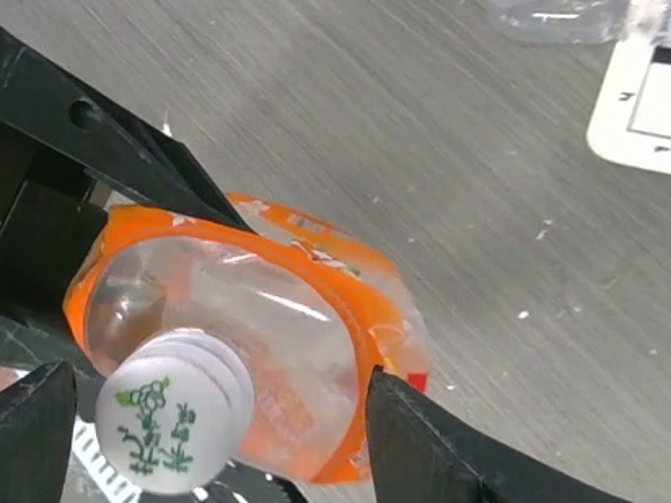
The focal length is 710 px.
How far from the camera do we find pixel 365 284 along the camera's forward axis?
209mm

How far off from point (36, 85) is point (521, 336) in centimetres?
33.1

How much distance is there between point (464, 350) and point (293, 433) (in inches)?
10.88

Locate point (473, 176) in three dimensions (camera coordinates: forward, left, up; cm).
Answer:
(44.7, -8.1, 4.4)

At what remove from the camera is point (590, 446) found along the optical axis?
426mm

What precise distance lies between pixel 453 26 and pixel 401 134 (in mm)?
70

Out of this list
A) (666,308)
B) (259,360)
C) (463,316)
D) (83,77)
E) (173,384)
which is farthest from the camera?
(83,77)

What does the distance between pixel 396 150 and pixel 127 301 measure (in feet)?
1.003

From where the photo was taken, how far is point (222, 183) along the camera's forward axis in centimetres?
50.1

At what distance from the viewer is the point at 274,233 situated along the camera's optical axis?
22.1 centimetres

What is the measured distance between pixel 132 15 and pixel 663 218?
0.382 m

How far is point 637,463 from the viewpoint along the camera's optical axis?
0.419 meters

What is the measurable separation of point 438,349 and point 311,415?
0.904 feet

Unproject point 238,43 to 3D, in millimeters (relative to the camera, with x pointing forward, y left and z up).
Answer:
(496, 69, 145)

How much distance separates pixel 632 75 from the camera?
0.420 m

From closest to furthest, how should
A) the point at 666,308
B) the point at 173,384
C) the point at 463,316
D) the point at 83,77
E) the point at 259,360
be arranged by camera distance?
1. the point at 173,384
2. the point at 259,360
3. the point at 666,308
4. the point at 463,316
5. the point at 83,77

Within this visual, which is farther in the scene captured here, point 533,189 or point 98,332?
point 533,189

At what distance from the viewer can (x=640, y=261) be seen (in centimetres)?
41.9

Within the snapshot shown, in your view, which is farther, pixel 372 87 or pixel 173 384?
pixel 372 87

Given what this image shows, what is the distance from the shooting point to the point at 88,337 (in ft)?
0.621

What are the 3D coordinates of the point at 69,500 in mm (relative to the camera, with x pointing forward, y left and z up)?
(540, 218, -204)

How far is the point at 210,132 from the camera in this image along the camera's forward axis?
1.650 feet

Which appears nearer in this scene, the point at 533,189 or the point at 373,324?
the point at 373,324
